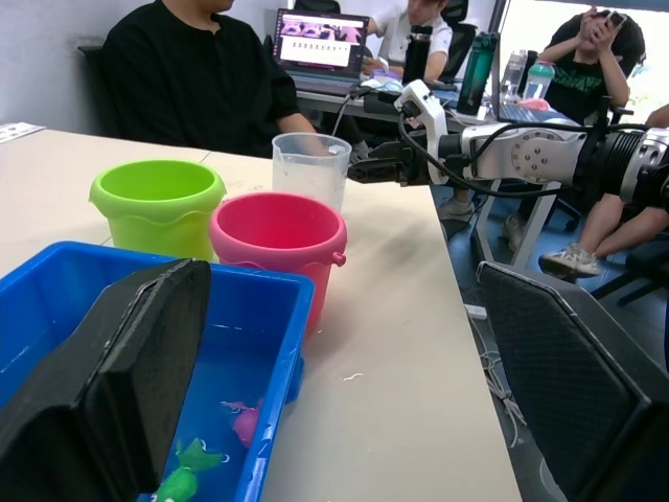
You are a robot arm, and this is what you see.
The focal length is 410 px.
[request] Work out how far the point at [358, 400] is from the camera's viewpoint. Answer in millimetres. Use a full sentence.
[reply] The camera sees the point at [358, 400] at a depth of 303 millimetres.
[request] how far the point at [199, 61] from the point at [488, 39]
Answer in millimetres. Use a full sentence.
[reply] The vector from the point at [199, 61] to the point at [488, 39] has a length of 744 millimetres.
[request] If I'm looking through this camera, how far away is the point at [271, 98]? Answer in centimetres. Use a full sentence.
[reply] From where the picture was taken, the point at [271, 98] is about 112.0 centimetres away.
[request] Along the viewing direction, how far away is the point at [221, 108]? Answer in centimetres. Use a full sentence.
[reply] In this image, the depth of the point at [221, 108] is roughly 101.7 centimetres.
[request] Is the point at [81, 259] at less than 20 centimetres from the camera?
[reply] no
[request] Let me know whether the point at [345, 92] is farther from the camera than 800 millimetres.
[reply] yes
